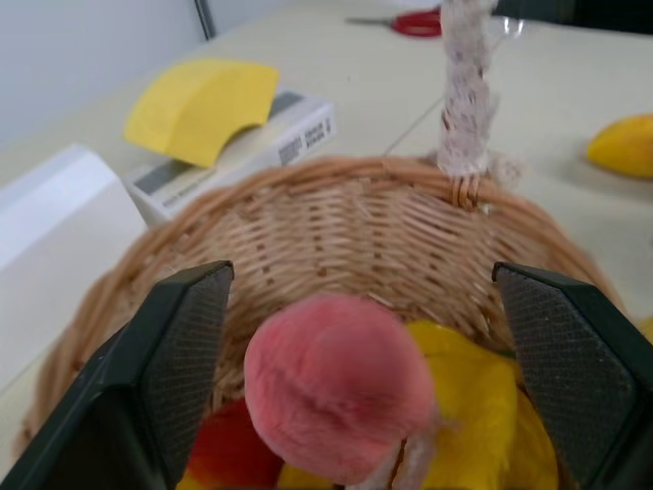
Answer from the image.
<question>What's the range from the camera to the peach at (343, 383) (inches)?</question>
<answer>5.0 in</answer>
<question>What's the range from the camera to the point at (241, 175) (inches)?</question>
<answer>12.9 in</answer>
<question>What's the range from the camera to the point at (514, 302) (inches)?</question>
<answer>3.8 in</answer>
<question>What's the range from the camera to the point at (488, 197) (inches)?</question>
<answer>6.6 in</answer>
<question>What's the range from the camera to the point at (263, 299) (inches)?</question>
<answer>9.6 in</answer>
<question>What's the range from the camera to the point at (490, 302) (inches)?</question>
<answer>7.6 in</answer>
